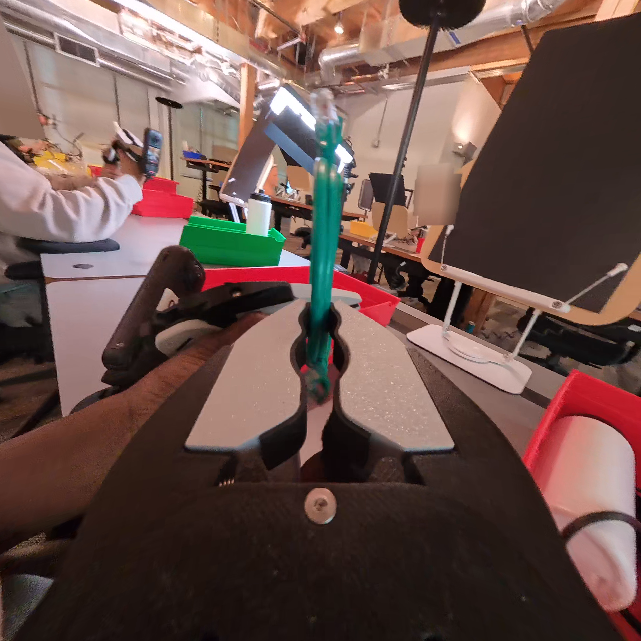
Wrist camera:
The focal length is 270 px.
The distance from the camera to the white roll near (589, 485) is 219 millimetres.
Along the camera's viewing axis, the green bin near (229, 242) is 765 millimetres out.
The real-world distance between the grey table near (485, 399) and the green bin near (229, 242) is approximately 713 millimetres.
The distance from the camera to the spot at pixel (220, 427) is 68 millimetres.
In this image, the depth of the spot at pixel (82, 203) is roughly 637 millimetres.
